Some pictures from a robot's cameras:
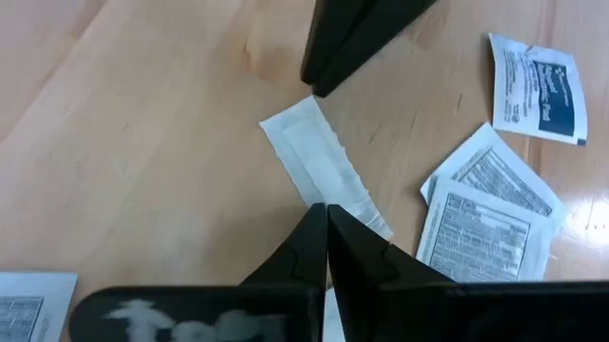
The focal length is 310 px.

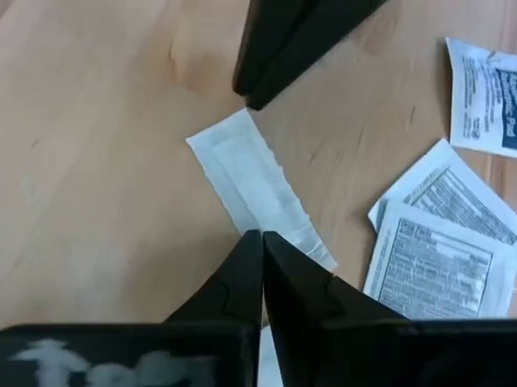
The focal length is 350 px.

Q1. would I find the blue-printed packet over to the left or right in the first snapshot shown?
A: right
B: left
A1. A

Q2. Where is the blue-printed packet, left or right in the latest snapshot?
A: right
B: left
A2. A

